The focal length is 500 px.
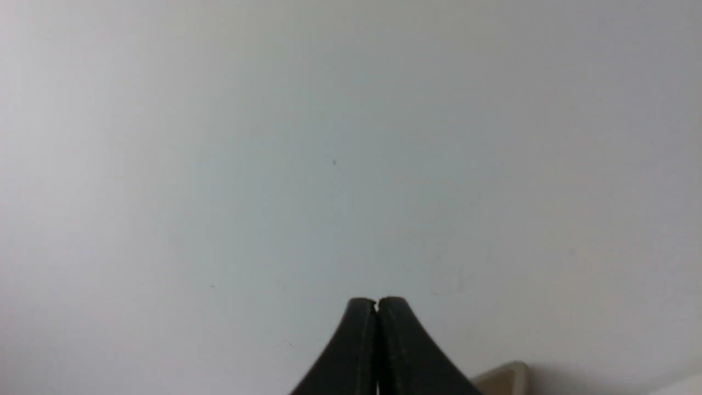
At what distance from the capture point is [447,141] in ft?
1.866

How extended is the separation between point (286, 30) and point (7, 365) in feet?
2.641

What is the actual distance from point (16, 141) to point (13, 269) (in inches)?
8.94

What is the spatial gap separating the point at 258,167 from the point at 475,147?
0.279 m

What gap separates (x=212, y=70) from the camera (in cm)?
62.8

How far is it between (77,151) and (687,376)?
2.697 ft

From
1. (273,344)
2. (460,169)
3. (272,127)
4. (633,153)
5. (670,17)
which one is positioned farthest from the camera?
(273,344)

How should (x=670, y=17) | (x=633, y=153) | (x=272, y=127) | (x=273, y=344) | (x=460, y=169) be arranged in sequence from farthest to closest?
(x=273, y=344) > (x=272, y=127) > (x=460, y=169) > (x=633, y=153) > (x=670, y=17)

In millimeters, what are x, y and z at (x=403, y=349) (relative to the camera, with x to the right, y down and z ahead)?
(8, 26, 90)

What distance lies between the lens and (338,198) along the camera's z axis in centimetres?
62.7

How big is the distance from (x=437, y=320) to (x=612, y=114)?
30.9 cm

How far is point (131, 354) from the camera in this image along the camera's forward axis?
2.596 ft

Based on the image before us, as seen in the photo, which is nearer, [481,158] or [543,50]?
[543,50]

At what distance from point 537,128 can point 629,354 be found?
27.1cm

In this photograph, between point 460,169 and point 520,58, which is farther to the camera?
point 460,169

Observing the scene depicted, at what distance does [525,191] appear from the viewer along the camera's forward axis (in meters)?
0.555

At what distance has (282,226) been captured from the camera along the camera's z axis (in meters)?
0.660

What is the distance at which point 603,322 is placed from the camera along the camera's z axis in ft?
1.825

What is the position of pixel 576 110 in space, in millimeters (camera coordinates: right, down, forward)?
(223, -100, 518)

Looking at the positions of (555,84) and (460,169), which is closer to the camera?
(555,84)

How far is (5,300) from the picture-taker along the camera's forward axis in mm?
850

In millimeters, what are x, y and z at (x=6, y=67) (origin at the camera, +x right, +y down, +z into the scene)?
(-495, -193, 692)

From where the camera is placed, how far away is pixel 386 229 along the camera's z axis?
0.618 m
